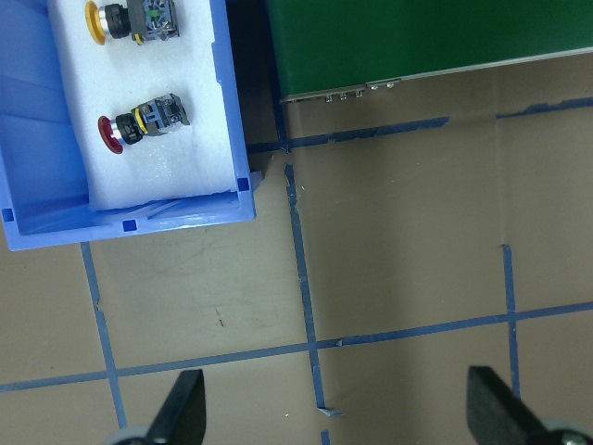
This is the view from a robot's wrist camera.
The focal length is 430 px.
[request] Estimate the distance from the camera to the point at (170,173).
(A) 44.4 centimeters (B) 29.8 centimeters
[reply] (A) 44.4 centimeters
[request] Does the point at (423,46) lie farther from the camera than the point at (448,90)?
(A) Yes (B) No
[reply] (B) No
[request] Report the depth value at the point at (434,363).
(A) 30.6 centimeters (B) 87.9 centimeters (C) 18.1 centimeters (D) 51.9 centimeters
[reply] (D) 51.9 centimeters
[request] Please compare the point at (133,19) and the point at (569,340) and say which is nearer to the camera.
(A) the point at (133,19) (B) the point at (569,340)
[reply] (A) the point at (133,19)
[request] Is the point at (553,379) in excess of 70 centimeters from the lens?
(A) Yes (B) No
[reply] (B) No
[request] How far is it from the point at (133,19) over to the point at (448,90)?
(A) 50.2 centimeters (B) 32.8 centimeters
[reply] (B) 32.8 centimeters
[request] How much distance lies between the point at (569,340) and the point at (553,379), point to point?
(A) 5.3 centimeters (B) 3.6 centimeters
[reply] (A) 5.3 centimeters
